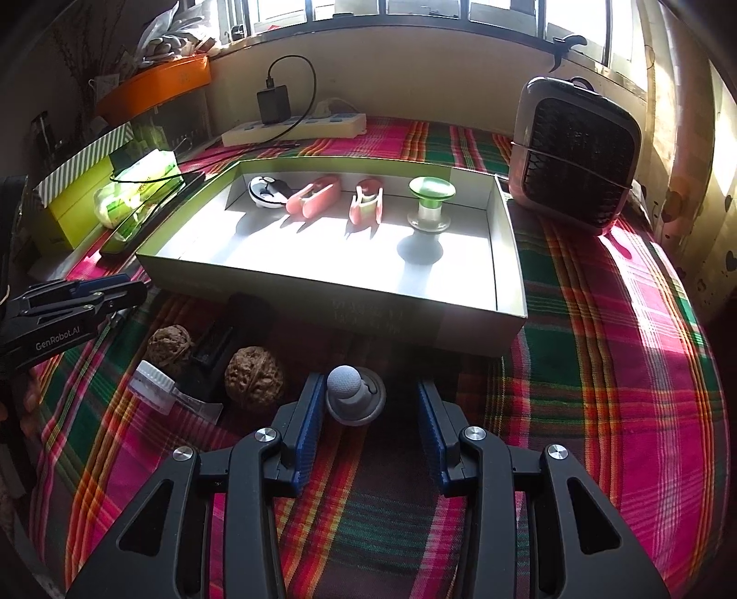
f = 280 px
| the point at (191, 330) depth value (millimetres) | 154 |
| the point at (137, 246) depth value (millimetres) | 226 |
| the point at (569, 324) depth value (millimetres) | 145 |
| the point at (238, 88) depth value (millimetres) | 426 |
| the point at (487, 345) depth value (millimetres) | 128 |
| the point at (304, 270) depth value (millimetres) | 180 |
